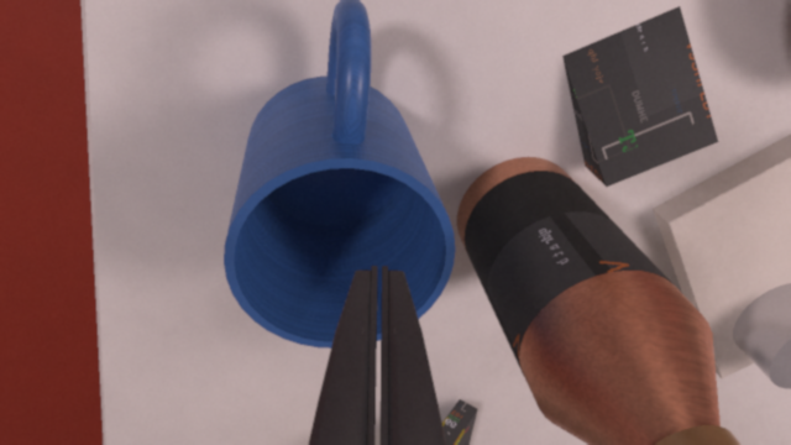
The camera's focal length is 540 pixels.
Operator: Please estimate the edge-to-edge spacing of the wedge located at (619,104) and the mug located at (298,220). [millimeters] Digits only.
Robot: 72
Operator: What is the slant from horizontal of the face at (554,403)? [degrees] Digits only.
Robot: 60
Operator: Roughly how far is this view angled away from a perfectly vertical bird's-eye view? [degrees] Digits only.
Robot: 32
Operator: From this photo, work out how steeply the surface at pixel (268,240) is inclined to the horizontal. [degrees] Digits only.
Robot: 90
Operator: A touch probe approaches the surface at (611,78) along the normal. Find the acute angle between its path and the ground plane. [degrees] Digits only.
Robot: 69
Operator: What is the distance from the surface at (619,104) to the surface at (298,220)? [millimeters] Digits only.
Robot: 151
